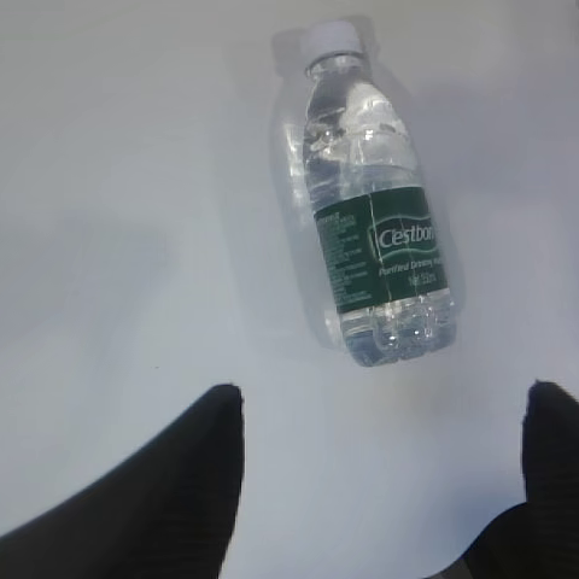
In the left-right direction, the bottle at (395,306) is displaced from the claw by 0.7 centimeters to the right.
The approach depth from the fingertips to the bottle at (395,306) is about 15.6 centimeters.
